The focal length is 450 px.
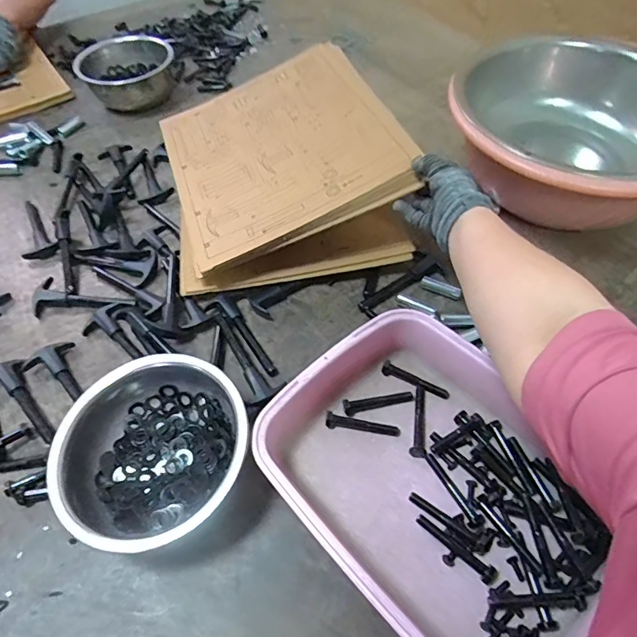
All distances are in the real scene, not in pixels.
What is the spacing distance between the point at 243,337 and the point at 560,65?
2.024 feet

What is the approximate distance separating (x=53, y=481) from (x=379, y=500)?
0.294 m

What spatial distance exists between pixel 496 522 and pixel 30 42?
4.183ft

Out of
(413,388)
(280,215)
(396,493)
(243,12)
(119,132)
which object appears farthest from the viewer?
(243,12)

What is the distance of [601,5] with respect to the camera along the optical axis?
0.843 meters

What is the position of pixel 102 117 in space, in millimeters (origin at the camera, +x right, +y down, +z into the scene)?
(-409, -379, 873)

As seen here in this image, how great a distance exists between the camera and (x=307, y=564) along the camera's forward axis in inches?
15.59

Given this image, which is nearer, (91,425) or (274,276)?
(91,425)

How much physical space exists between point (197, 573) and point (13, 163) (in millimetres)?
732

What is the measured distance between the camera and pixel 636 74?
2.195ft

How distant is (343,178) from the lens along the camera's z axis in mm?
562

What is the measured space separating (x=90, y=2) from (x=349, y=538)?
95.08 inches

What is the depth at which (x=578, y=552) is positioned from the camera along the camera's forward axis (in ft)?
1.262

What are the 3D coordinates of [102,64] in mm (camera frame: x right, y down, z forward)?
(-413, -487, 888)

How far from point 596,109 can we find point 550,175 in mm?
293

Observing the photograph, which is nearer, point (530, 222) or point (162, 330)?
point (162, 330)

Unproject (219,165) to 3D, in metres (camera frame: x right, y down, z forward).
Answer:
(-0.144, -0.222, 0.664)

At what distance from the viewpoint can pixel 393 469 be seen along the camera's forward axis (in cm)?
44.2

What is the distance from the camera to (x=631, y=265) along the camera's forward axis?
0.606 meters

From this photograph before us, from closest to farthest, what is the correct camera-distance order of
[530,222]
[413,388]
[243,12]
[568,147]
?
[413,388]
[530,222]
[568,147]
[243,12]

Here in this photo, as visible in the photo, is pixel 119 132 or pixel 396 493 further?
pixel 119 132

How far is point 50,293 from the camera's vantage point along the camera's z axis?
0.585 meters

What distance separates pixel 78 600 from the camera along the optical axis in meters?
0.389
